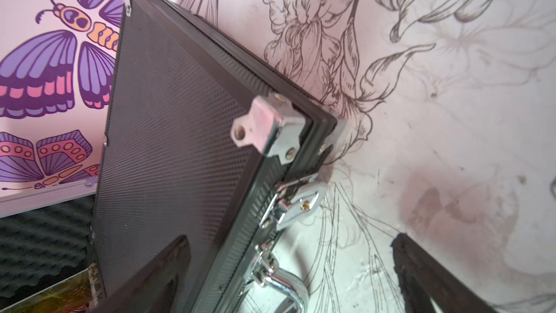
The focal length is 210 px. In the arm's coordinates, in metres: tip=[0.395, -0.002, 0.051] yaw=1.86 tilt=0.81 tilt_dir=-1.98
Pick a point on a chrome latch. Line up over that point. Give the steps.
Chrome latch: pixel (298, 203)
Spot straight below the gripper: (334, 218)
Gap right in the picture ≈ -0.006 m
Gap up in the picture ≈ 0.015 m
Picture right, in the arm's axes = (cos(yaw), sin(yaw)) = (cos(1.86), sin(1.86)) = (-0.285, 0.958)
Picture up, in the arm's axes = (-sin(yaw), cos(yaw)) = (-0.958, -0.285)
Move = gap right * picture right + gap up * picture up = -0.006 * (-0.285, 0.958) + 0.015 * (-0.958, -0.285) = (-0.013, -0.010) m
New position = tip + move = (0.395, -0.002) + (-0.013, -0.010) = (0.382, -0.012) m
Length of the move = sqrt((-0.013)^2 + (-0.010)^2) = 0.016 m
Already lined up (within 0.02 m)? 0.016 < 0.02, so yes
